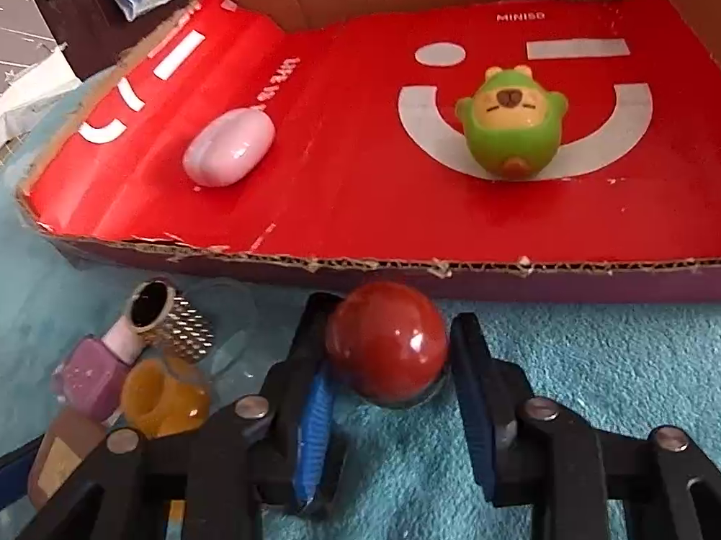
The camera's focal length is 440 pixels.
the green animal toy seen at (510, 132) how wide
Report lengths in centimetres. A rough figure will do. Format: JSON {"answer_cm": 4}
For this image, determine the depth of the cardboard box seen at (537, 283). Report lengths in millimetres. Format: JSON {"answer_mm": 116}
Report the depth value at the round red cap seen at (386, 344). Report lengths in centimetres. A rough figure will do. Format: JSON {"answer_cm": 8}
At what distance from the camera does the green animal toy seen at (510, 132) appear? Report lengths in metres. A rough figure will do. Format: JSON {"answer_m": 0.16}
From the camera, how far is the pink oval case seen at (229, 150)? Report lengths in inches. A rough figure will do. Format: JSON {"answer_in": 8}
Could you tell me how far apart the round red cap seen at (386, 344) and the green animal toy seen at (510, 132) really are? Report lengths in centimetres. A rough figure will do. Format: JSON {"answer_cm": 10}
